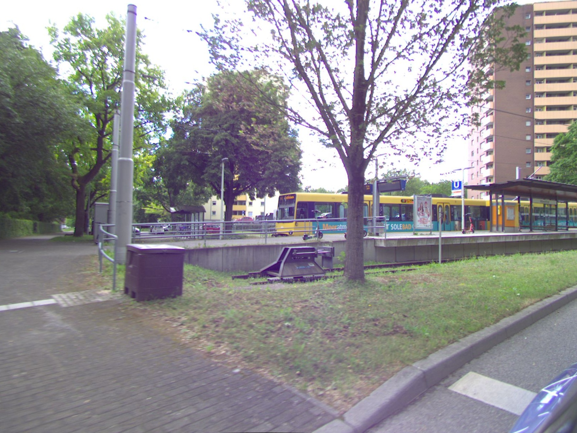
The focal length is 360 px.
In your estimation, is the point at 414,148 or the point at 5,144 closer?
the point at 414,148

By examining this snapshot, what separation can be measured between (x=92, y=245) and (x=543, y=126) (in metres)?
87.8

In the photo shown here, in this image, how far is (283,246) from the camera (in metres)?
13.9

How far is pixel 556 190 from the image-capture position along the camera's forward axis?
87.7ft

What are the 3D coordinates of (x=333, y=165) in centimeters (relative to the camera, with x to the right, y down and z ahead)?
(95, -107, 782)

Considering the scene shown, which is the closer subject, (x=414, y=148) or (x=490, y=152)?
(x=414, y=148)

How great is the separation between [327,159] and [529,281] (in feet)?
14.4

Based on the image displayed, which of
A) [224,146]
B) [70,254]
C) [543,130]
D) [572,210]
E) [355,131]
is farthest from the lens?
[543,130]

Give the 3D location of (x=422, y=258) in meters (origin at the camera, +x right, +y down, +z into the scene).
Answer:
(6.28, 1.88, 17.30)

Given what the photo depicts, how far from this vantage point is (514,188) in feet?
83.2

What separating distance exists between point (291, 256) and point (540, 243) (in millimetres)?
18488

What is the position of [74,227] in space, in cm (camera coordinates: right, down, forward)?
(-1645, 81, 2652)

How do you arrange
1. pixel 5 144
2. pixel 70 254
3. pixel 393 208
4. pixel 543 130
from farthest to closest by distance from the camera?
pixel 543 130 → pixel 393 208 → pixel 5 144 → pixel 70 254

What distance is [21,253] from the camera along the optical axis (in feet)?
35.0

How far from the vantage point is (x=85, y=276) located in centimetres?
695

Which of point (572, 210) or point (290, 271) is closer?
point (290, 271)

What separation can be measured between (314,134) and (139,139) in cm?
2851

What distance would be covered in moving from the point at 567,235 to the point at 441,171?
32.0 feet

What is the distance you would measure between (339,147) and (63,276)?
5.98 m

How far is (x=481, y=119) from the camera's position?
7118 mm

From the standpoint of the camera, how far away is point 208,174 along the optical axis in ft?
86.5

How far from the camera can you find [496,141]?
255 feet

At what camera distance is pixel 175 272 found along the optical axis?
31.0 ft
